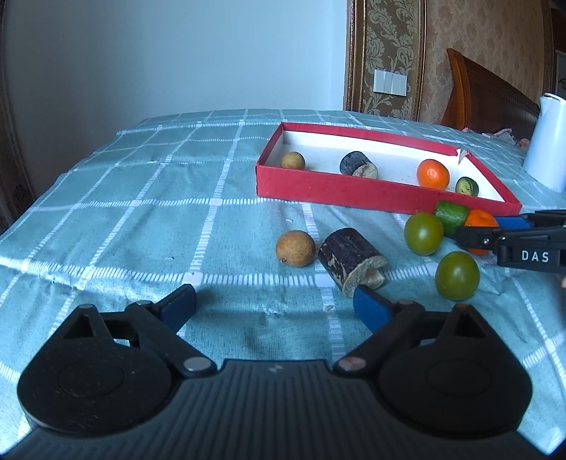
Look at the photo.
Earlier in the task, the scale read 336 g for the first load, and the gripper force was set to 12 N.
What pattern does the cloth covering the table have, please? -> A check of pale lines
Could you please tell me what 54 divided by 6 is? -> 54 divided by 6 is 9.
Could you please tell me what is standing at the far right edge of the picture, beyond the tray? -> It is a pitcher or jug.
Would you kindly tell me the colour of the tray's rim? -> Red
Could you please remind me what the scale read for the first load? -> The scale read 336 g for the first load.
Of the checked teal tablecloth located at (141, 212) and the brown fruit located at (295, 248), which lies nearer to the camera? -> The brown fruit, it seems.
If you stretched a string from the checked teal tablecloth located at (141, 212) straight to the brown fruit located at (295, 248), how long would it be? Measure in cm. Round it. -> Around 17 centimeters, point to point.
